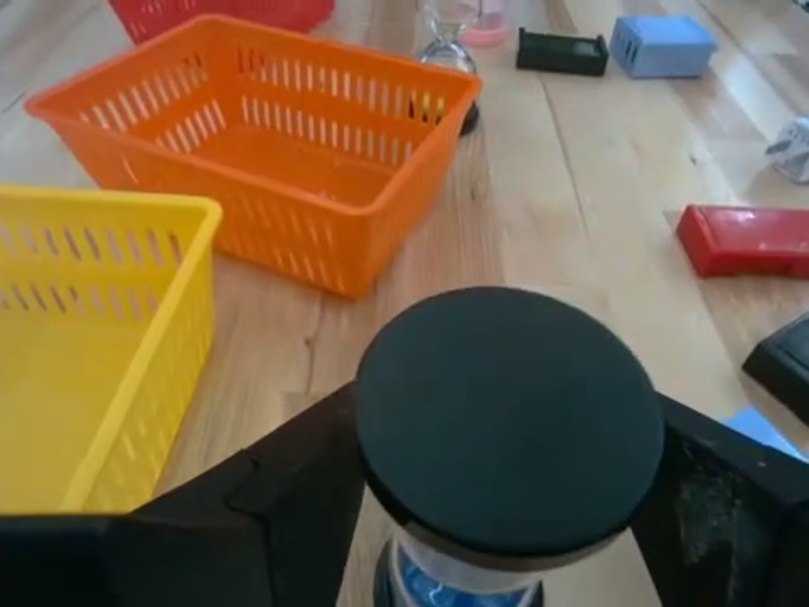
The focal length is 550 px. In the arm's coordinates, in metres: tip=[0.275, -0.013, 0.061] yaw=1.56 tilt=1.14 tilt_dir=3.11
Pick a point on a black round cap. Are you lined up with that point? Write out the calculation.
Black round cap: pixel (506, 405)
Going straight down, the gripper lands at: (492, 404)
Error right in the image: about -0.002 m
Error up in the image: about -0.019 m
Image right, in the arm's axes = (cos(yaw), sin(yaw)) = (cos(1.56), sin(1.56)) = (0.011, 1.000)
Image up, in the arm's axes = (-sin(yaw), cos(yaw)) = (-1.000, 0.011)
Move = error right * image right + error up * image up = -0.002 * (0.011, 1.000) + (-0.019) * (-1.000, 0.011) = (0.019, -0.002) m
New position = tip + move = (0.275, -0.013) + (0.019, -0.002) = (0.294, -0.015) m
Distance to move = sqrt(0.019^2 + (-0.002)^2) = 0.019 m
Lined up (within 0.02 m)? 0.019 < 0.02, so yes
